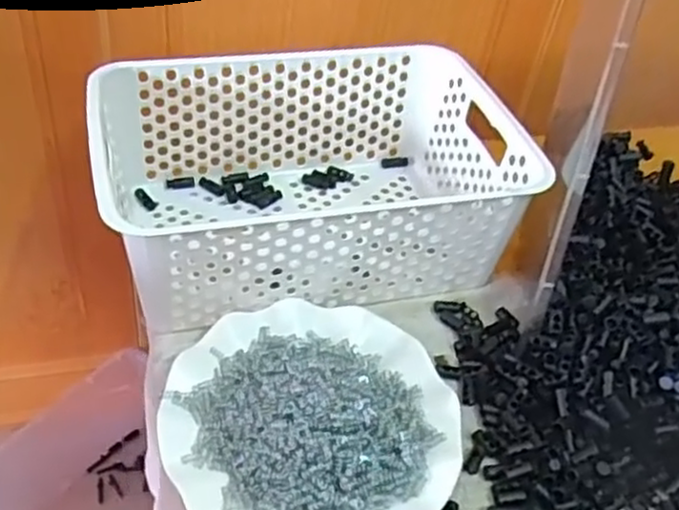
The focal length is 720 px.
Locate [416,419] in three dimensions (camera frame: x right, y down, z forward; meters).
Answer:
(0.048, 0.102, 0.454)

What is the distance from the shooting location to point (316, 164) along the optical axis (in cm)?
65.8

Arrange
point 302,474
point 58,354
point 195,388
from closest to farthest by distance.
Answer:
1. point 302,474
2. point 195,388
3. point 58,354

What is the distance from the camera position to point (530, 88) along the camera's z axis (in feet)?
2.64

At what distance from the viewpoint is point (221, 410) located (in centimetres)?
44.6

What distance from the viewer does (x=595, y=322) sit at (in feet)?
1.62

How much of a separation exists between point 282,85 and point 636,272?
31.2cm

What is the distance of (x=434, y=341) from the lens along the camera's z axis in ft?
1.76

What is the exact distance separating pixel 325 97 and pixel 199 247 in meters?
0.23

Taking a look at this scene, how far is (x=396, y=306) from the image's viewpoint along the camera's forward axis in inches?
21.80

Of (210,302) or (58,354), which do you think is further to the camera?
(58,354)

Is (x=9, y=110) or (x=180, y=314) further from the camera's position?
(x=9, y=110)

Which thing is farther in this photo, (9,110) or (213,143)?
(9,110)

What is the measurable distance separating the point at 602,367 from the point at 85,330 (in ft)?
2.07

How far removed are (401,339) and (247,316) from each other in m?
0.11

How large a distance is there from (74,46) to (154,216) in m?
0.18

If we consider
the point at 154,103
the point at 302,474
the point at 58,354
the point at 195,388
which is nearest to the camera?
the point at 302,474

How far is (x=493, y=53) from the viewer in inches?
30.18

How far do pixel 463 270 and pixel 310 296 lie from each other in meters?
0.12

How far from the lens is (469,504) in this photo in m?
0.45

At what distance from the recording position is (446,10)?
71.8cm

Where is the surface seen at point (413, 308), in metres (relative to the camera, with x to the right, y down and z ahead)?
(0.056, 0.041, 0.557)

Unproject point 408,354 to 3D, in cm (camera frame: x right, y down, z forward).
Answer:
(4.7, 6.8, 49.7)
